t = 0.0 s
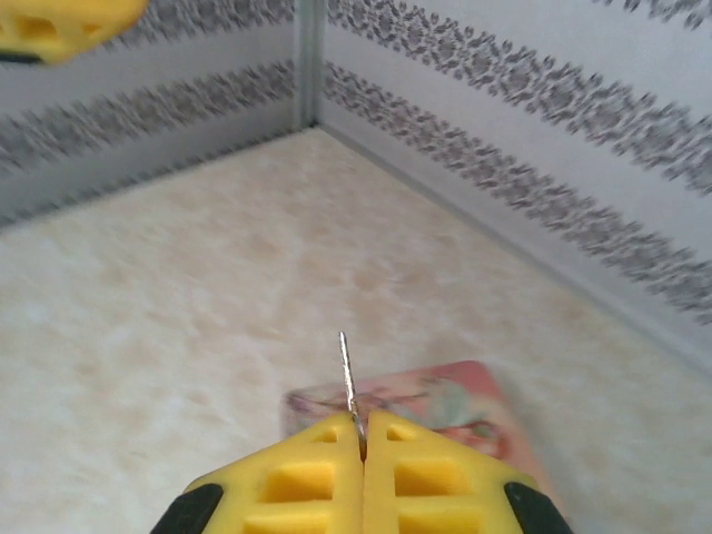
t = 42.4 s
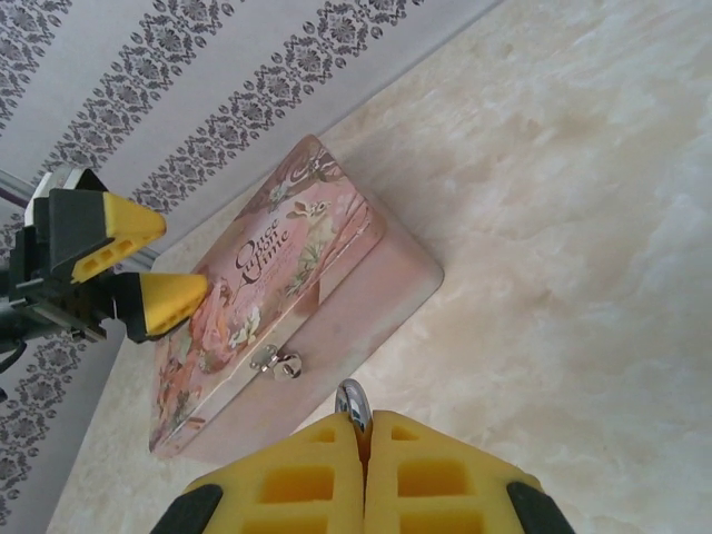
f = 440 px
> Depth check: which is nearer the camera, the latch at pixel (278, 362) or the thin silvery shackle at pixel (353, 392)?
thin silvery shackle
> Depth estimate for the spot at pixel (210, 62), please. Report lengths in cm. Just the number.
57.1
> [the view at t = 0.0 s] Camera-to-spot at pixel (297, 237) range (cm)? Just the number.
60.4
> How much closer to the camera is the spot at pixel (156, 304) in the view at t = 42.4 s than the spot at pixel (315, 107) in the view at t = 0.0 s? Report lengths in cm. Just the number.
49.0
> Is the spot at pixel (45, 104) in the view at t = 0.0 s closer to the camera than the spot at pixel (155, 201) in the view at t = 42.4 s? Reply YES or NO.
YES
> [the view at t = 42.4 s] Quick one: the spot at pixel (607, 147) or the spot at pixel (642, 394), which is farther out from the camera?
spot at pixel (607, 147)
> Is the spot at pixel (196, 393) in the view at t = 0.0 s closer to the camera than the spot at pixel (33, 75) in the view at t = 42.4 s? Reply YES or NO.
YES
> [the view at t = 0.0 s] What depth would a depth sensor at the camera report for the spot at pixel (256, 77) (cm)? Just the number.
76.6
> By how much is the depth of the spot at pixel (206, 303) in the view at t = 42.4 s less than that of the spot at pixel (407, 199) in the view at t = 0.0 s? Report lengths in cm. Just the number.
31.3
